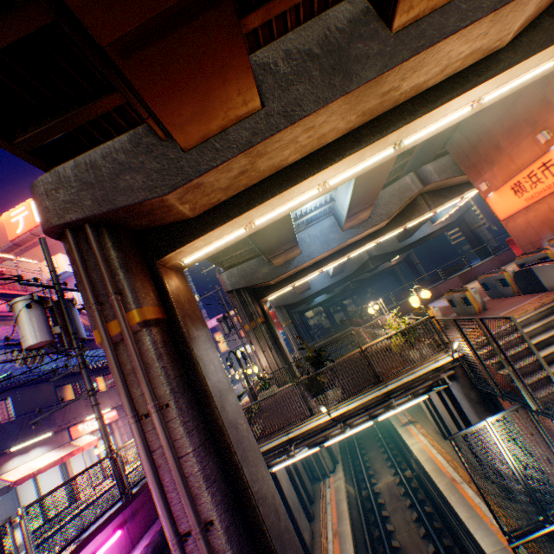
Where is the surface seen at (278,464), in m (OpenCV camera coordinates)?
(0.05, 7.50, 11.09)

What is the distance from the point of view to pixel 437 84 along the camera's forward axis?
739 centimetres

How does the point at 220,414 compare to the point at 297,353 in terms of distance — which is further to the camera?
the point at 297,353

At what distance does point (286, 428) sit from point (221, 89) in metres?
9.90

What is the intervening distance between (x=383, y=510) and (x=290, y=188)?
55.6 feet

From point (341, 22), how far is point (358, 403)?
34.8ft

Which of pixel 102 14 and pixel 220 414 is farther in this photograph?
pixel 220 414

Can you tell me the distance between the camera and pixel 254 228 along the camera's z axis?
8.88 meters

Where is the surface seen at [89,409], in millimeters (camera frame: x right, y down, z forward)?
(-12094, 8574, 17875)

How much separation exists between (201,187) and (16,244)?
38349 millimetres

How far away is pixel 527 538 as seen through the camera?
20.8ft

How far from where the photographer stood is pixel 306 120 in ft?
20.8

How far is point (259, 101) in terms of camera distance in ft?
20.7

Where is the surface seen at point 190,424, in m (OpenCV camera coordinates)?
(-1.98, 3.35, 6.29)

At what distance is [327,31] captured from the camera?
649 centimetres

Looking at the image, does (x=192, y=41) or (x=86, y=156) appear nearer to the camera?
(x=192, y=41)

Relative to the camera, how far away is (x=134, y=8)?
3.88 meters

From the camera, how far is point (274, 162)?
23.6 ft

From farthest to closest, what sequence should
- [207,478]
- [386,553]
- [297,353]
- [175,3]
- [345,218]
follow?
[297,353] > [345,218] > [386,553] > [207,478] > [175,3]

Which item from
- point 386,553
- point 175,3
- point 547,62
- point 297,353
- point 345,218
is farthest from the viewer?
point 297,353

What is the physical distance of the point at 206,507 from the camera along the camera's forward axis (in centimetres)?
584

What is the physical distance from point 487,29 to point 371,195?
950 cm

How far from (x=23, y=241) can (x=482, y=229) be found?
59.8m
